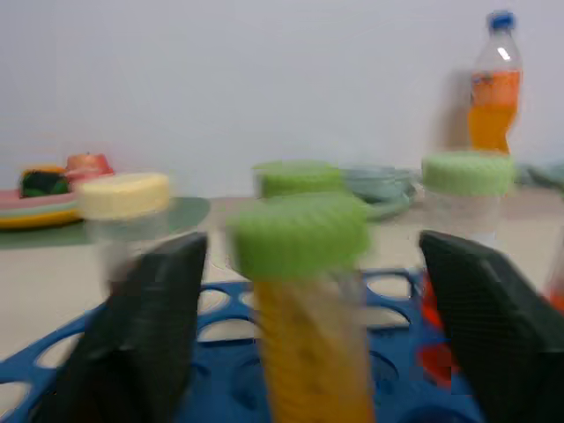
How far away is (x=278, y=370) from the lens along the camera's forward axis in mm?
98

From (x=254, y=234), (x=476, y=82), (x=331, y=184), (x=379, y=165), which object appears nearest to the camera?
(x=254, y=234)

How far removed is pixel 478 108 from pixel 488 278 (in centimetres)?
50.6

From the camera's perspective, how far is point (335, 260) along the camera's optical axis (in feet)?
0.267

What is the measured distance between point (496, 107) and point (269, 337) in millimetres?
515

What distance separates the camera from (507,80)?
46.5cm

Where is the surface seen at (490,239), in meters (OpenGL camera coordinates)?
(0.087, -0.011, -0.144)

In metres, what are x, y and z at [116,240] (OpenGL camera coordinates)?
(-0.065, -0.011, -0.138)

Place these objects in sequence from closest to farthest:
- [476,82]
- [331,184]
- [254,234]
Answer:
[254,234]
[331,184]
[476,82]

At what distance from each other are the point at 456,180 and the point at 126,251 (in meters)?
0.133

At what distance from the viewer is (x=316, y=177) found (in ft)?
0.438

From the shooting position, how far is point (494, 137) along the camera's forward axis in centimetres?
49.0

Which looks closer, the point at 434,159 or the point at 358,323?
the point at 358,323

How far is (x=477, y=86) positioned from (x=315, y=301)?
0.516 m

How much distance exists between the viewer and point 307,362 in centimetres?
9.3

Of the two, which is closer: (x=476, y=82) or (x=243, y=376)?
(x=243, y=376)

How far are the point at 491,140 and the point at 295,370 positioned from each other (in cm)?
51.6

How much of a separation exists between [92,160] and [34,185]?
0.093 m

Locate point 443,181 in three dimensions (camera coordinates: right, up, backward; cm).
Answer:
(6.4, 1.3, -13.7)

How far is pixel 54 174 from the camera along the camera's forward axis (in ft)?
1.654

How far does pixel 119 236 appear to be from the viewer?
137 mm

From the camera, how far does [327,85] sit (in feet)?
1.832

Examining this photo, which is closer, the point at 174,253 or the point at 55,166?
the point at 174,253
